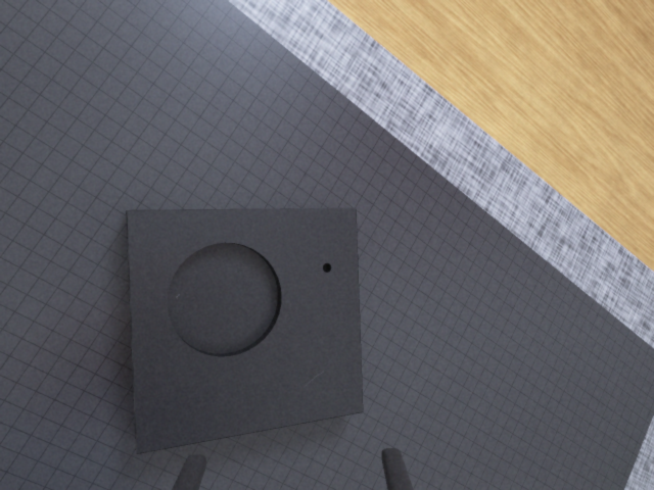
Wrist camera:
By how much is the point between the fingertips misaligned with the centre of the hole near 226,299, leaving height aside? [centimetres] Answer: 4.6 cm
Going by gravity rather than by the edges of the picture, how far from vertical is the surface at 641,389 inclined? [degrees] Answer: 90 deg
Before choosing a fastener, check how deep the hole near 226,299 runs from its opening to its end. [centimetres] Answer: 0.6 cm
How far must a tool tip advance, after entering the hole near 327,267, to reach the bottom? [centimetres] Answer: 0.6 cm
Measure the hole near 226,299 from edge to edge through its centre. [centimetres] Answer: 5.0 cm
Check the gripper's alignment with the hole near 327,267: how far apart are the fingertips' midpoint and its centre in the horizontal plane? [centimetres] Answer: 7.0 cm
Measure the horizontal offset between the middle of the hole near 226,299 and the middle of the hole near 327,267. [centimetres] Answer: 4.9 cm
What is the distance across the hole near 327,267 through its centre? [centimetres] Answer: 0.5 cm
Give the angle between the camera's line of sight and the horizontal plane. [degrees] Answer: 68 deg
